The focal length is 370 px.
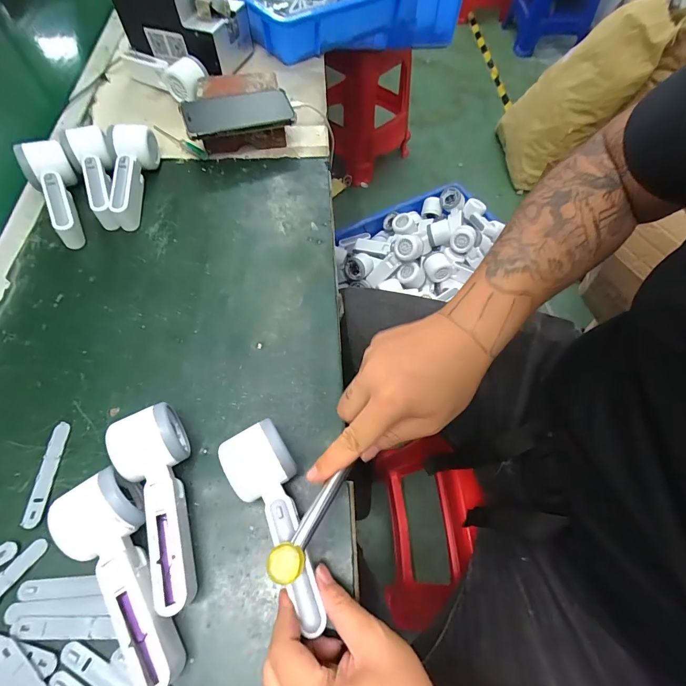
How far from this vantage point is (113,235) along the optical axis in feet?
1.66

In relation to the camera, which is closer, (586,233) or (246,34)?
(586,233)

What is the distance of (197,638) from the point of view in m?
0.30

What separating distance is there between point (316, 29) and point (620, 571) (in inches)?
34.38

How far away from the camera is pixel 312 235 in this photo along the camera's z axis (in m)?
0.51

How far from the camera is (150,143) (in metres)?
0.54

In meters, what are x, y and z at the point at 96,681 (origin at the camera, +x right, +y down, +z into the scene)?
(-0.190, 0.261, 0.286)

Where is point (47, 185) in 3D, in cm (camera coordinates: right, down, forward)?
(-38.2, -20.3, 47.8)

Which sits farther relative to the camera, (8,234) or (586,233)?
(8,234)

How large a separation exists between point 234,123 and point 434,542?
42.03 inches

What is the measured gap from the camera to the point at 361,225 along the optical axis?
1.03 m

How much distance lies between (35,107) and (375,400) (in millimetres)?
2055

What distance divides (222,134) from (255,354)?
1.152 feet

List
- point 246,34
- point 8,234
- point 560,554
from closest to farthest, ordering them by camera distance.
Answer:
point 560,554, point 8,234, point 246,34

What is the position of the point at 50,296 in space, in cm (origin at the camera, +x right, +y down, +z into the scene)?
(-35.4, -5.6, 44.7)

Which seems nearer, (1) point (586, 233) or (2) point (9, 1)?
(1) point (586, 233)

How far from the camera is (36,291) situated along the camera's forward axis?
17.67 inches

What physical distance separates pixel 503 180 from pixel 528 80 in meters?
1.04

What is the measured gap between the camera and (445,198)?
1036 mm

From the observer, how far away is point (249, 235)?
50.5cm

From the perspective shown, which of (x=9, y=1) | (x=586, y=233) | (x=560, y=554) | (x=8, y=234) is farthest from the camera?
(x=9, y=1)

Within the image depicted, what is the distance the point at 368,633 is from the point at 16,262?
56.3cm

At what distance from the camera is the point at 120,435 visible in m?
0.33
